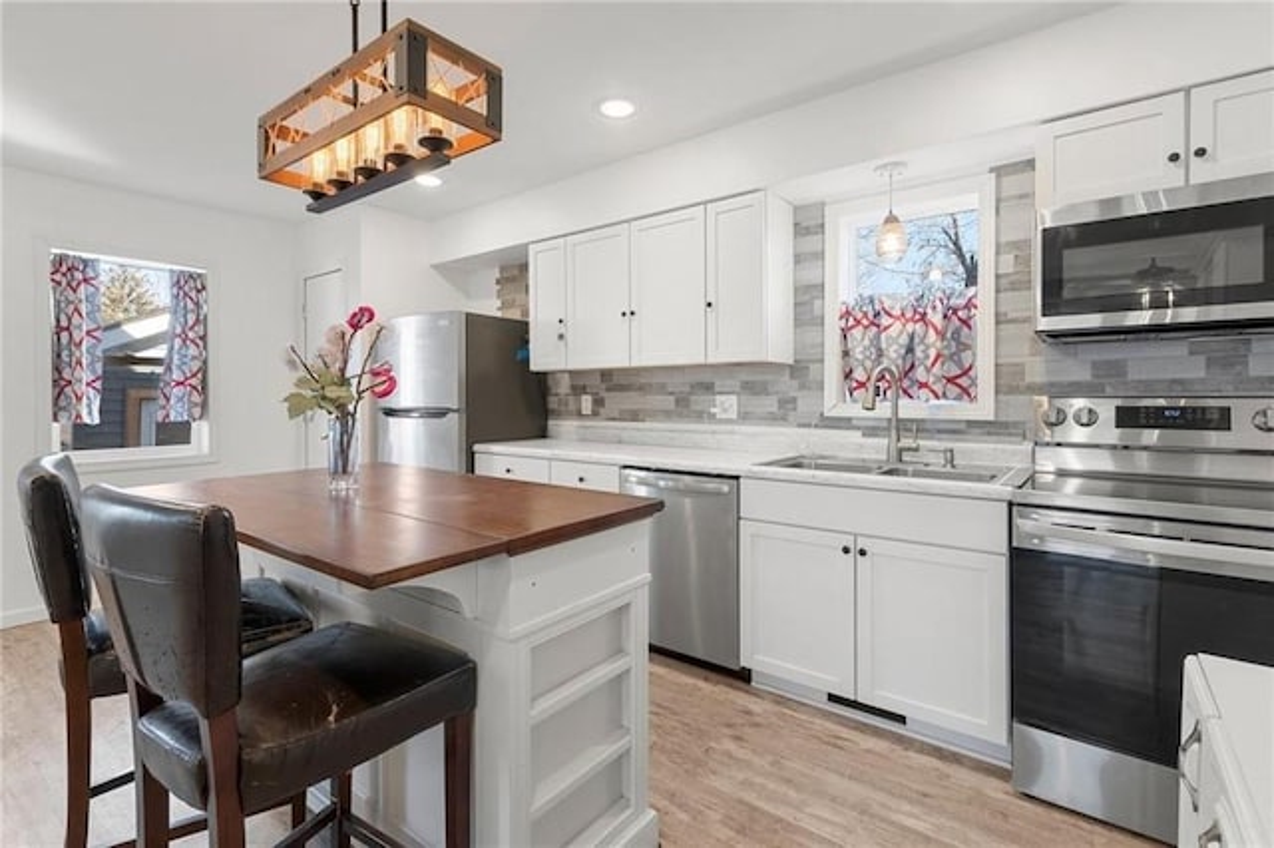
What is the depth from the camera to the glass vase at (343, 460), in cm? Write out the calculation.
Edge pixels: (341, 416), (341, 495)
Physical span parallel to the image plane ≈ 24.5 cm
Apparent span = 495 − 416 = 79 px
Focal length ≈ 640 px
Depth = focal length × physical span ÷ apparent span = 640 × 24.5 ÷ 79 = 198.5 cm
